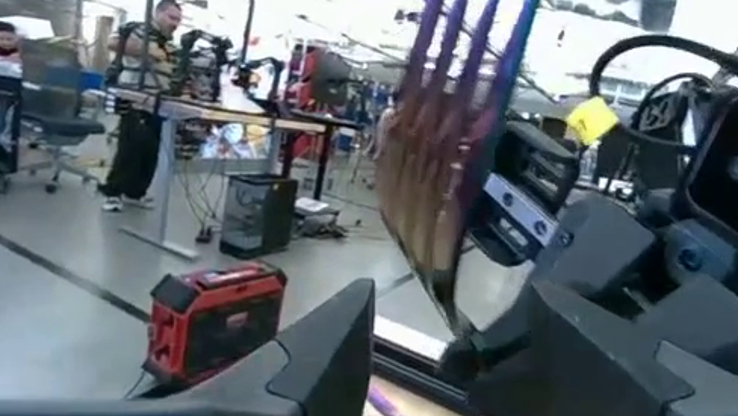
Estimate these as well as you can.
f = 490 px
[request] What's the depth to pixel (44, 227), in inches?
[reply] Around 136 in
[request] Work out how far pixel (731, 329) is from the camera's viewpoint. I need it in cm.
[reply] Around 13 cm
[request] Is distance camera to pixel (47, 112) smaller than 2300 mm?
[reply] No
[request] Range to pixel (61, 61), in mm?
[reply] Around 3971 mm
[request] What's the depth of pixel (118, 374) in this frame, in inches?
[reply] Around 81 in
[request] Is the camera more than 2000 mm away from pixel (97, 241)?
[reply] Yes
